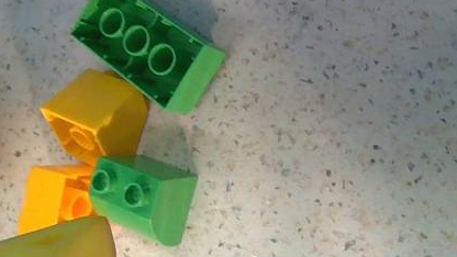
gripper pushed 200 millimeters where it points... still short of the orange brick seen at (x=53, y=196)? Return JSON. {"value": false}
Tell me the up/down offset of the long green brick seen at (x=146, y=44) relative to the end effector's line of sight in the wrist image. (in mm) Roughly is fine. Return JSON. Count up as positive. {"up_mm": 6}
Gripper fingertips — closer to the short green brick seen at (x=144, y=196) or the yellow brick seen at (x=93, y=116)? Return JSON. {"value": "short green brick"}
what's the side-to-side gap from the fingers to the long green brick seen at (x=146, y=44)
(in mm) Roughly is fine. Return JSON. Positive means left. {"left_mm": 57}
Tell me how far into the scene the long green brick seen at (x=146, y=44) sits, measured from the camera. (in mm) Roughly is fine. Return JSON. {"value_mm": 179}
